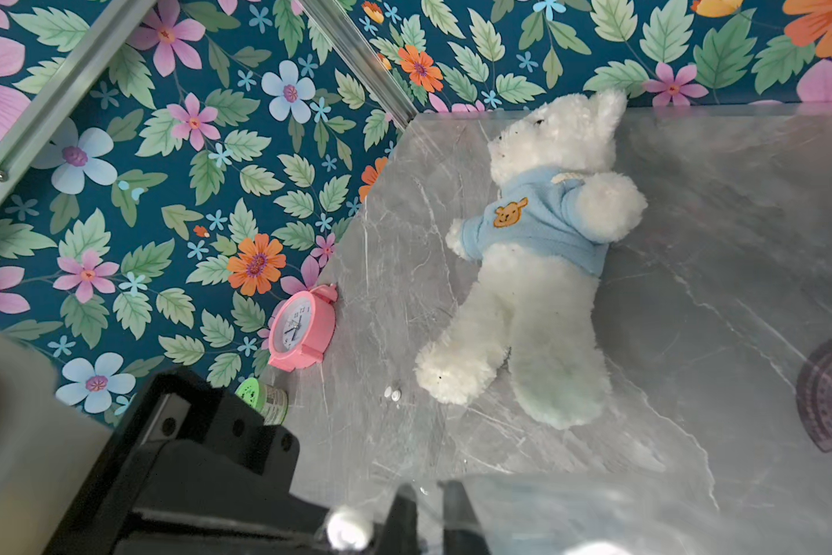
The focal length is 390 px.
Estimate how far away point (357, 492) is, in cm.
44.1
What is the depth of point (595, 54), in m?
0.434
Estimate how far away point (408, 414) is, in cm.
44.6
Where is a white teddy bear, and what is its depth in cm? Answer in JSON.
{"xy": [569, 206], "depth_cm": 31.9}
